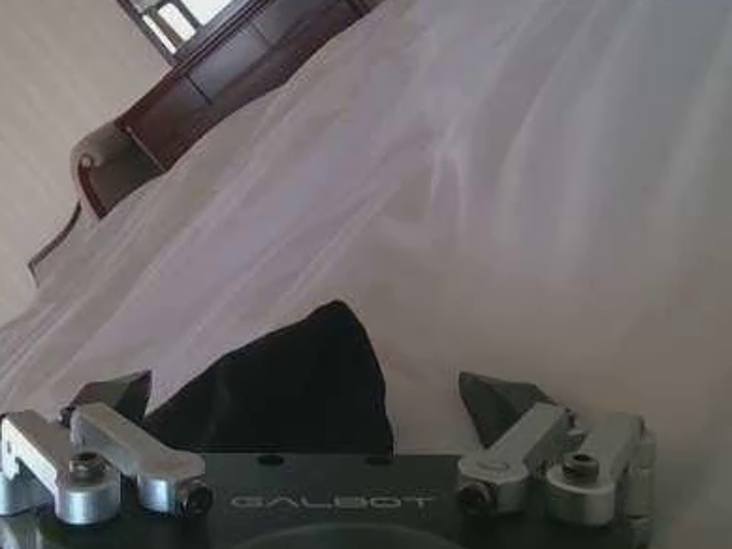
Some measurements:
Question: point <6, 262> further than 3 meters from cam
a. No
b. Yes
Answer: b

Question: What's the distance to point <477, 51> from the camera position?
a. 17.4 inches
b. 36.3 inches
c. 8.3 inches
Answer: a

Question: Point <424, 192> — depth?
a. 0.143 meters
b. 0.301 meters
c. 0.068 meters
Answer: b

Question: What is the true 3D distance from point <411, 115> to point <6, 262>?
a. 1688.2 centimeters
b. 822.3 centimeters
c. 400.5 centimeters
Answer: c

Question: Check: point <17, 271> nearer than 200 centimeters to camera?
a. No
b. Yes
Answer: a

